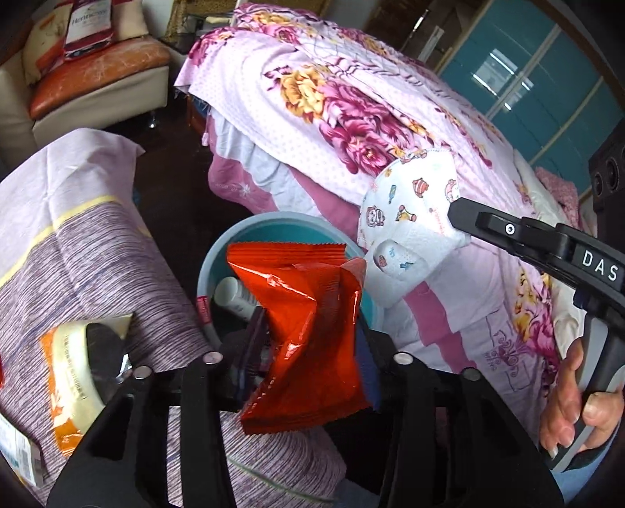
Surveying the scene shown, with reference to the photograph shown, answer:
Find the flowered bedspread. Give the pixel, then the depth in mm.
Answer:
[352,98], 320 mm

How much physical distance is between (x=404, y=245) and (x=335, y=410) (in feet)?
0.34

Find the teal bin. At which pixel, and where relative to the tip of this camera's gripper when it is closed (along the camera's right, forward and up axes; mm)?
(274, 231), offset (-45, 205, 68)

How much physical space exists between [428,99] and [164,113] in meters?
1.23

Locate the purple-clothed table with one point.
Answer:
[98,250]

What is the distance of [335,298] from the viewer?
0.10m

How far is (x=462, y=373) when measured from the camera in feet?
0.20

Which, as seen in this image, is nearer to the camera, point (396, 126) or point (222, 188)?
point (396, 126)

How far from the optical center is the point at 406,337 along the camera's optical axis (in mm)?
388

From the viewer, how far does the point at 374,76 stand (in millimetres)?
359

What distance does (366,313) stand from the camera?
32.4 centimetres

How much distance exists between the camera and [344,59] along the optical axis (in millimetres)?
360

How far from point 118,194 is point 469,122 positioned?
104.0 centimetres

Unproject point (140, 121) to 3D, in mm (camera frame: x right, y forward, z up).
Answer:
(-835, 854, 668)

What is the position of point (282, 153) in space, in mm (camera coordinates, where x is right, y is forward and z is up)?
(-40, 377, 169)

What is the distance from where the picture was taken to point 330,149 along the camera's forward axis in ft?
1.08

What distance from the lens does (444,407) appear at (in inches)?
2.31

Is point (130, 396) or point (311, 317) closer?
point (130, 396)

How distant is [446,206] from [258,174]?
45.4 centimetres

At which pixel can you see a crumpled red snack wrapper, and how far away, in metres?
(301, 336), 0.087 metres

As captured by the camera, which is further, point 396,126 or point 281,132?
point 281,132
